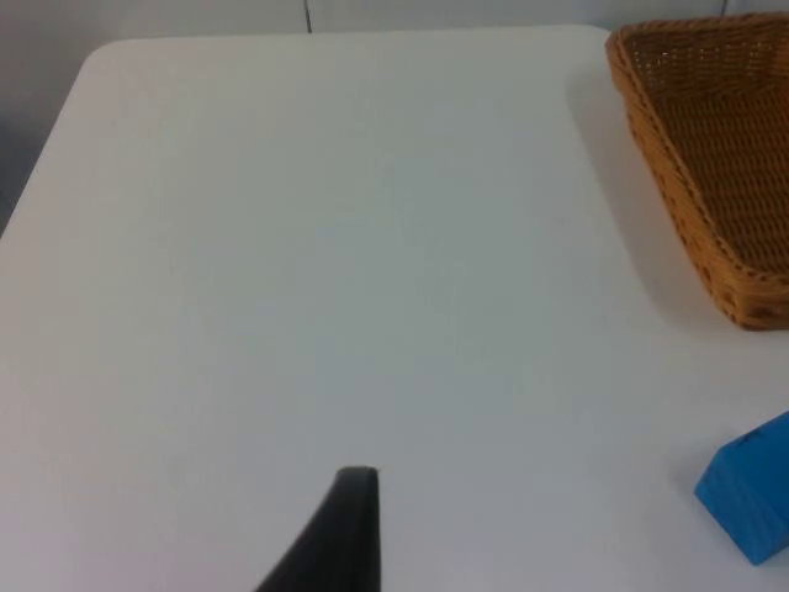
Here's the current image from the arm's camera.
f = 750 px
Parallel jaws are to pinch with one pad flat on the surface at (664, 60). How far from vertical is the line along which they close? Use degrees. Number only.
72
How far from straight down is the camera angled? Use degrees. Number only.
41
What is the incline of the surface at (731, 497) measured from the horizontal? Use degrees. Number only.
90
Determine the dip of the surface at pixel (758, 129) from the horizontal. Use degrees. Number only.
0
